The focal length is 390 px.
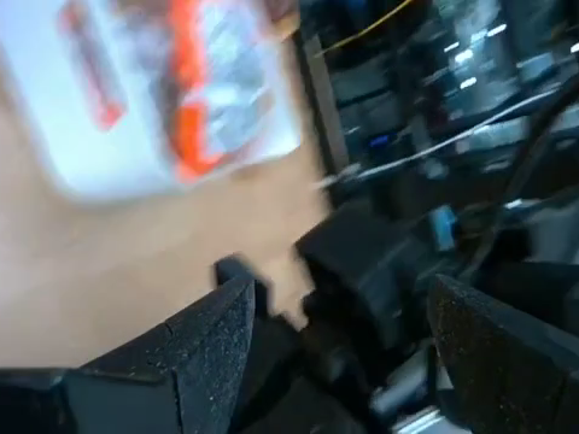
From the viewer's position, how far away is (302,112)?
643mm

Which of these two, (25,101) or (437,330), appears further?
(25,101)

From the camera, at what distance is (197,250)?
32.2 centimetres

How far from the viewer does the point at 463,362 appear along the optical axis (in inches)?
3.30

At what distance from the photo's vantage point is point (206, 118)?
23.8 centimetres

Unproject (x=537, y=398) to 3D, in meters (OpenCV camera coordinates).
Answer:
(0.040, 0.029, 0.061)

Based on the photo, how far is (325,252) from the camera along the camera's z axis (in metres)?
0.161

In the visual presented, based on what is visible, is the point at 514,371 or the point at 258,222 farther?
the point at 258,222

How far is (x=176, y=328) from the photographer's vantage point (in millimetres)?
72

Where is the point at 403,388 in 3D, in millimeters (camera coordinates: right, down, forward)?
(49, 74, 165)

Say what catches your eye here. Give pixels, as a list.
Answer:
- white bin (144,98)

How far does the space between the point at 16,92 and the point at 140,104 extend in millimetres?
82

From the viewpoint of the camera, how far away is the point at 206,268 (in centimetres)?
32.8

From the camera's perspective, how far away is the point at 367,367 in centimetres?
16.6

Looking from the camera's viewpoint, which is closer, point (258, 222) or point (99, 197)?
point (99, 197)

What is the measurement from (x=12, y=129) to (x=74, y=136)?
1.39 inches

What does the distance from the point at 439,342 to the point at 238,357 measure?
0.162ft

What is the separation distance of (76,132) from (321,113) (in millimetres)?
523
